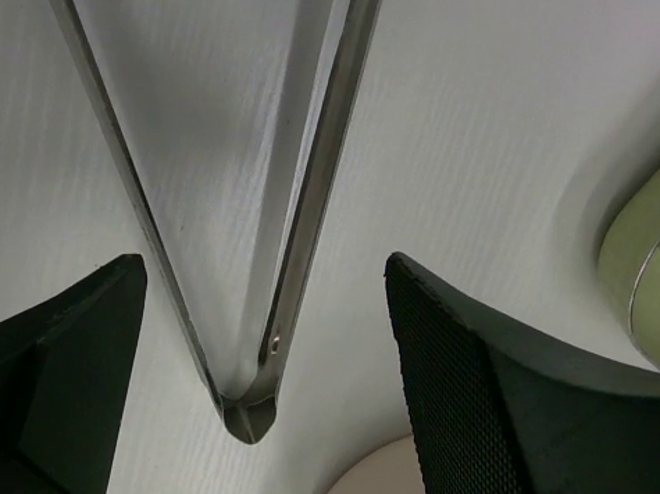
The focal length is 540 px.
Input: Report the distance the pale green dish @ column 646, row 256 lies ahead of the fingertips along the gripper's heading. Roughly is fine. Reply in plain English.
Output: Moving straight along its axis, the tool tip reaches the level of the pale green dish after 4 cm.
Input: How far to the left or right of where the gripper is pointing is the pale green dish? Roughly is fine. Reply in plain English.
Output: The TCP must translate sideways to align with the pale green dish, by 15 cm to the right.
